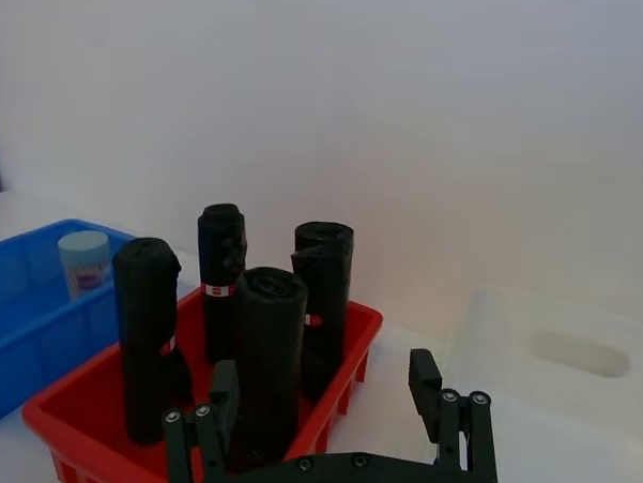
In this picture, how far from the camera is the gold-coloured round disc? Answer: gold-coloured round disc not found
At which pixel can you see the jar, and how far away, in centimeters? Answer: <85, 262>, 44.3 centimeters
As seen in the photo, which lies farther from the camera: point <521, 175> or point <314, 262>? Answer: point <521, 175>
